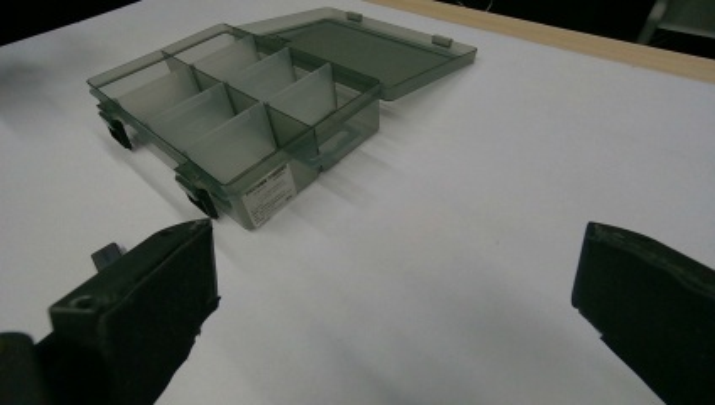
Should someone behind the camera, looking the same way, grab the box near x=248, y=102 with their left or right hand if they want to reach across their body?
Right

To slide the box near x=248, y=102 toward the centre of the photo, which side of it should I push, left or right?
Left

